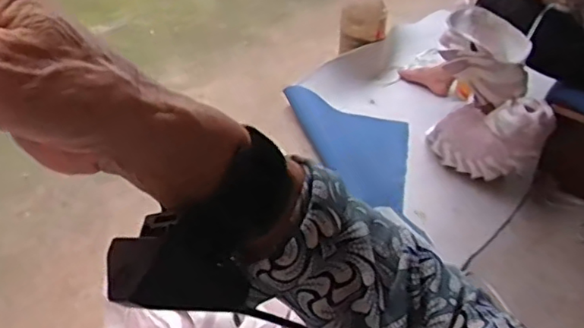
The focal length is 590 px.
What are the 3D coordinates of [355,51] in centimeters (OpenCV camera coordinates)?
(24.6, -43.4, 224.5)

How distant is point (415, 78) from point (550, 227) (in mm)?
952

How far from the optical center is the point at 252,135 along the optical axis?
275 mm

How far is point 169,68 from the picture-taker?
2.169 meters

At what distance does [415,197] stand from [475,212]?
0.554 feet

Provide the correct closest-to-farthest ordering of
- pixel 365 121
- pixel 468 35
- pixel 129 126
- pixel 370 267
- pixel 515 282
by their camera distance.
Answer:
pixel 129 126 < pixel 370 267 < pixel 515 282 < pixel 468 35 < pixel 365 121

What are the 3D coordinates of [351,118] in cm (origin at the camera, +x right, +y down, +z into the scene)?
(19.7, -15.1, 192.3)

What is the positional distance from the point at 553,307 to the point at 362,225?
3.942 feet

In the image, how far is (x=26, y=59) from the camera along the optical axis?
20.4 centimetres

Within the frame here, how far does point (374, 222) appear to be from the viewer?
1.039 ft

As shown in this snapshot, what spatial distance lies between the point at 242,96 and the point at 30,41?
72.24 inches

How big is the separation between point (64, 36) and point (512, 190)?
1.603 metres

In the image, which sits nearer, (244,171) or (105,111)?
(105,111)

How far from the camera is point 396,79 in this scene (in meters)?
2.292

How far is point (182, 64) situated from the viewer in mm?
2205

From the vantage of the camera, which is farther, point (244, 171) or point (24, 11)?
point (244, 171)

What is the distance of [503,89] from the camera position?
1.509 m

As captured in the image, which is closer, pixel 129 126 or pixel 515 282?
pixel 129 126

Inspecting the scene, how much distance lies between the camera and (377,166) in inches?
64.64

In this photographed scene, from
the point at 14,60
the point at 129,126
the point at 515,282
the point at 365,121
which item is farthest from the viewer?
the point at 365,121

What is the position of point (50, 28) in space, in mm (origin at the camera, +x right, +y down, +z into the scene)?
(-87, -49, 211)

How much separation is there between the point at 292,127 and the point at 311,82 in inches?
9.82

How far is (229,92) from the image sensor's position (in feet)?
6.693
